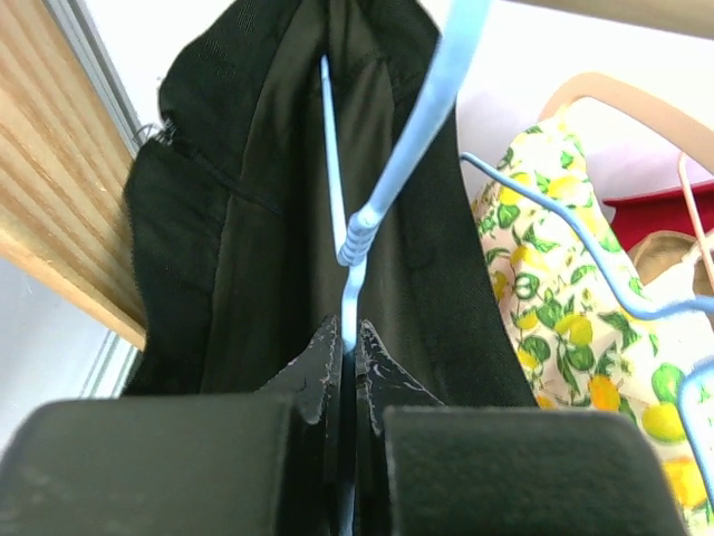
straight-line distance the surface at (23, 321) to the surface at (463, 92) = 0.495 metres
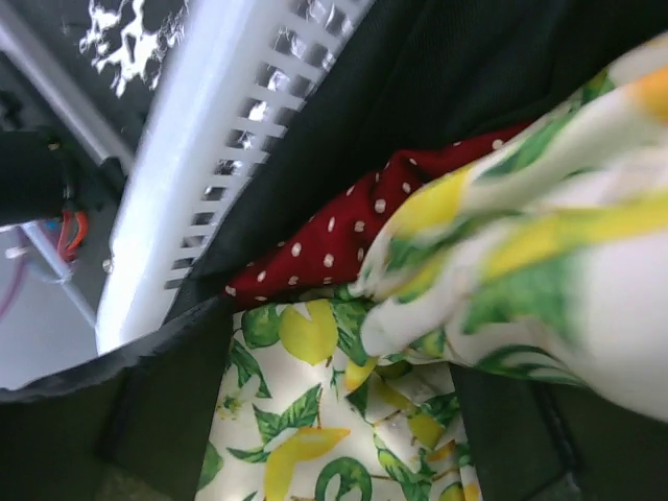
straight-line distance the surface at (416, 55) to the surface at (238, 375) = 0.108 metres
